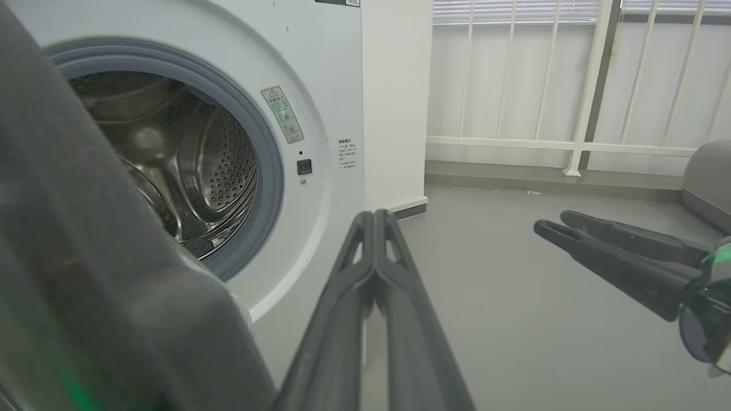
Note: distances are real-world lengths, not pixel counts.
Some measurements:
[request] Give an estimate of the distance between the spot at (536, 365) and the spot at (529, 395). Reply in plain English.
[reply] They're about 88 mm apart.
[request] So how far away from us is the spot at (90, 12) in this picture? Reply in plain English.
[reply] It's roughly 326 mm from the lens.
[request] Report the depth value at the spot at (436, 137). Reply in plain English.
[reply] 1937 mm.
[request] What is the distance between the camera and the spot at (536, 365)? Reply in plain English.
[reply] It's roughly 718 mm from the lens.
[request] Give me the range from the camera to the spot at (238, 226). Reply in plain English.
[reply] Estimated at 527 mm.
